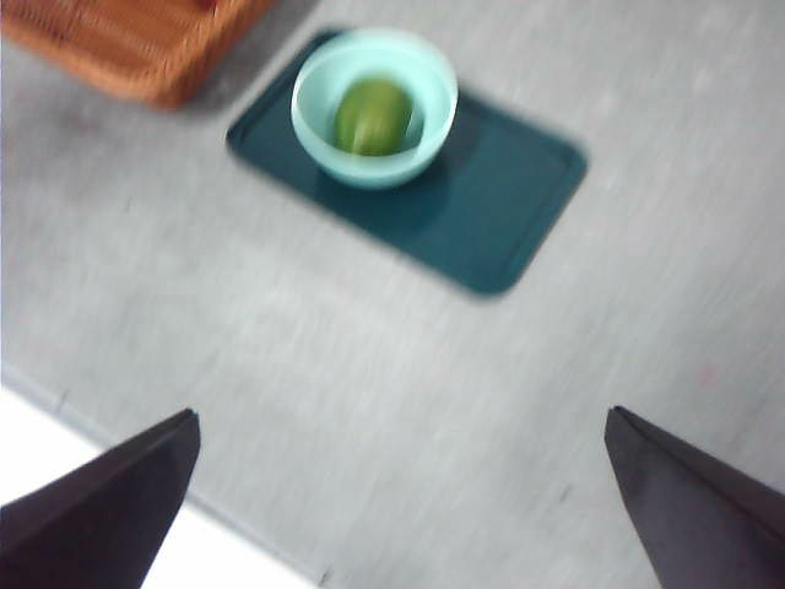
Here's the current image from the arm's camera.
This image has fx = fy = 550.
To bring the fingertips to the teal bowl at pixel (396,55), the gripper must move 0.4 cm left, 8.8 cm up and 36.1 cm forward.
